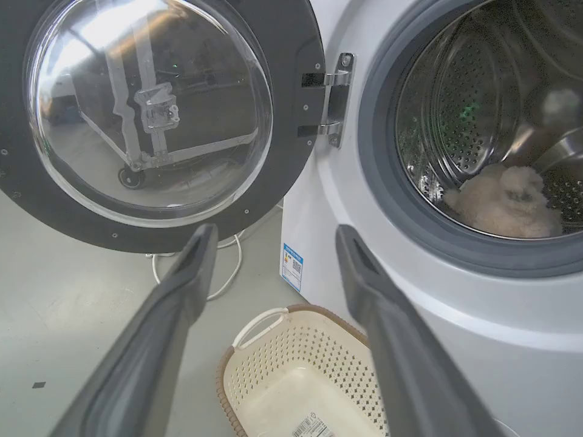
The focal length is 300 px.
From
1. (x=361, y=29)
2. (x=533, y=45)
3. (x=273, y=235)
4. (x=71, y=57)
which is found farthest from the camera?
(x=273, y=235)

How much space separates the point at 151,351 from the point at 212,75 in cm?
32.3

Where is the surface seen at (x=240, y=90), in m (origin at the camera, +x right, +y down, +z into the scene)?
(-0.058, -0.145, 0.331)

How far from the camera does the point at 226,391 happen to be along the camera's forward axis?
0.43m

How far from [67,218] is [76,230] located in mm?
21

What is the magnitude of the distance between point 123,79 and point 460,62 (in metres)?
0.69

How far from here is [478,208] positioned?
551 millimetres

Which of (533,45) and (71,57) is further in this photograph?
(533,45)

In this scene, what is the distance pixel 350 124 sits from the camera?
0.48 metres

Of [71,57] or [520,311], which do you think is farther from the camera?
[520,311]

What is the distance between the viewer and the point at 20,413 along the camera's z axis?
18.75 inches

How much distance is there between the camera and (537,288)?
352mm

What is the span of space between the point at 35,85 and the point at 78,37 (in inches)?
3.02

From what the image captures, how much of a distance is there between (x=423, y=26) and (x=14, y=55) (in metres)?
0.46

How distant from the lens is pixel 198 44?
11.98 inches

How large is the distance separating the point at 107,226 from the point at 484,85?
77.7 cm

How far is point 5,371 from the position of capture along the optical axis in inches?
20.87

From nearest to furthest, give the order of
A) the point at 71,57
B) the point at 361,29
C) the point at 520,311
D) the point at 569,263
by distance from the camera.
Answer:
the point at 71,57 → the point at 569,263 → the point at 520,311 → the point at 361,29

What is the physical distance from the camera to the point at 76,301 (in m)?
0.69

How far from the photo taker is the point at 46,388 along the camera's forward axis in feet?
1.71

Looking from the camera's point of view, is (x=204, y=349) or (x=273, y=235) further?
(x=273, y=235)

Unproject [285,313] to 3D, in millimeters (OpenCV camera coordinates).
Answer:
(-12, 170, 532)

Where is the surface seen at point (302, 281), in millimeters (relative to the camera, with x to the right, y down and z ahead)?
(25, 146, 695)
